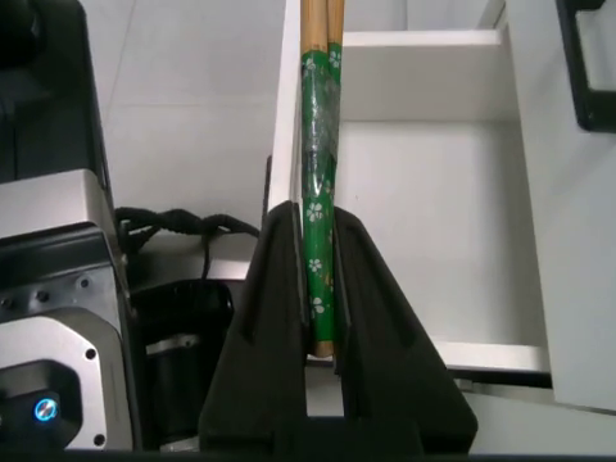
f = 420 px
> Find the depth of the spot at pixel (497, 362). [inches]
12.8 inches
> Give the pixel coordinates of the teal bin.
Not visible
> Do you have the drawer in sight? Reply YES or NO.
YES
